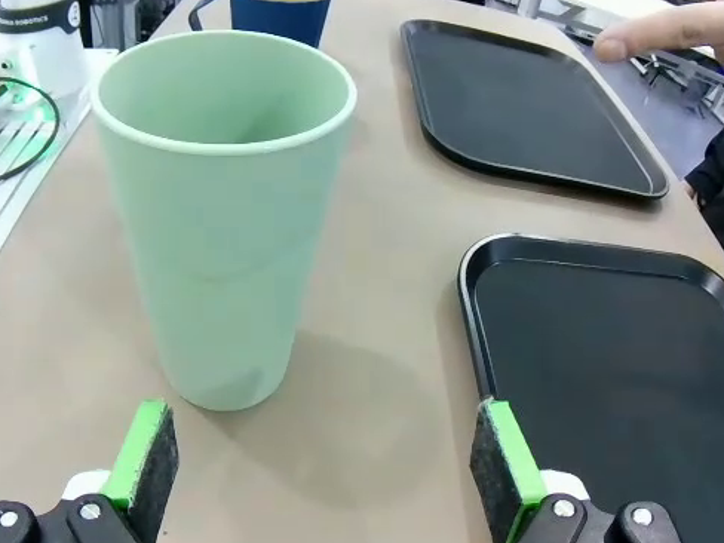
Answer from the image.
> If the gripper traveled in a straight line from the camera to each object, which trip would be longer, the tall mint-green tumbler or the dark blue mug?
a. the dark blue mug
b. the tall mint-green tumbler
a
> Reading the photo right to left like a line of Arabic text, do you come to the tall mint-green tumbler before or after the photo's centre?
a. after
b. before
a
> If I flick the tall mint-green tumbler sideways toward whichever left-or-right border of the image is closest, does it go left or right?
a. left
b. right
a
